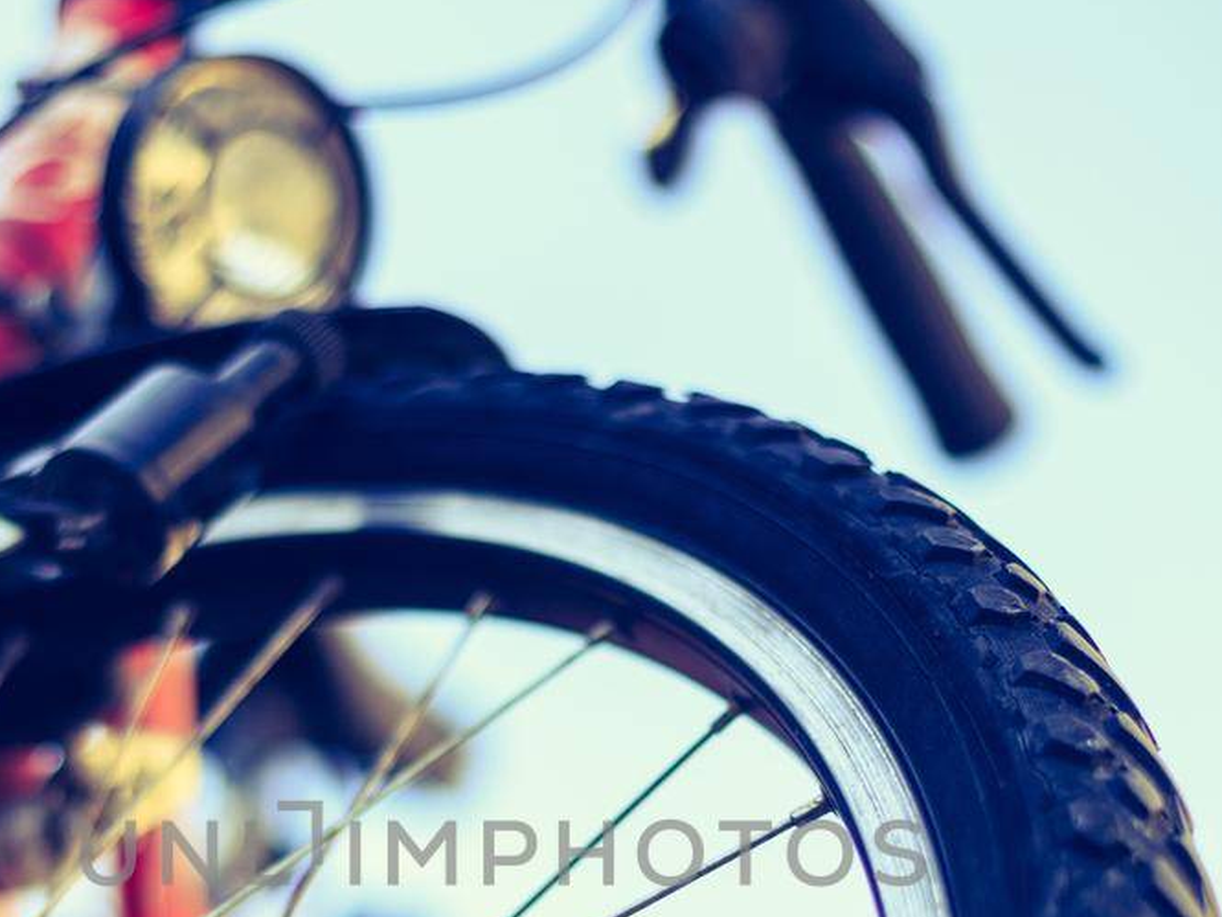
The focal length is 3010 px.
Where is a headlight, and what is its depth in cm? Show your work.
Location: (234, 195)
Endpoints: (212, 59), (250, 315)
Apparent span = √((250 - 212)² + (315 - 59)²) = 259 px
Physical span ≈ 6.9 cm
Depth = focal length · physical span / apparent span = 3010 · 6.9 / 259 = 80.2 cm
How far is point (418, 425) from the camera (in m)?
0.635
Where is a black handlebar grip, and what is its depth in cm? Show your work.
Location: (895, 280)
Endpoints: (794, 98), (989, 445)
Apparent span = √((989 - 794)² + (445 - 98)²) = 398 px
Physical span ≈ 10.6 cm
Depth = focal length · physical span / apparent span = 3010 · 10.6 / 398 = 80.2 cm
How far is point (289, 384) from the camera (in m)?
0.657
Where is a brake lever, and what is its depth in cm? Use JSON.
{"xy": [807, 50], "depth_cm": 78.6}
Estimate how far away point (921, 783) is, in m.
0.506
